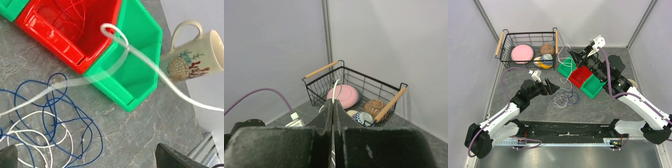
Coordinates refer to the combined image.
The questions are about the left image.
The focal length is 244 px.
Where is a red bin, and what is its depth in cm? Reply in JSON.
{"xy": [51, 30], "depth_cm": 32.3}
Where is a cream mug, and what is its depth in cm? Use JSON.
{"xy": [193, 55], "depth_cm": 52.0}
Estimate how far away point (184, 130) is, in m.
0.642
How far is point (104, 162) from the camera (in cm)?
40.7
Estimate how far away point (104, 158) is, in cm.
40.9
